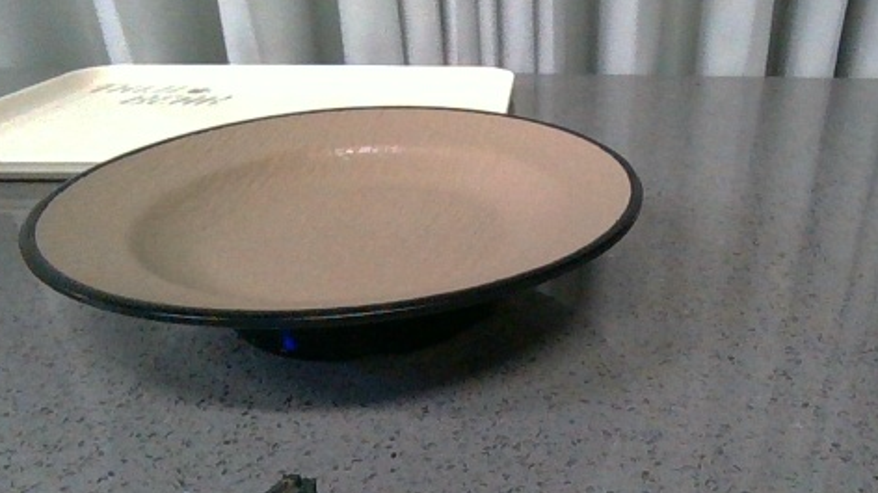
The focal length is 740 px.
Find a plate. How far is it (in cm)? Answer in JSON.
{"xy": [335, 207], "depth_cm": 34.2}
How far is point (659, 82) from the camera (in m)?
0.673
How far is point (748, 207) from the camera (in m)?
0.403
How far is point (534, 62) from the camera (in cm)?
70.6
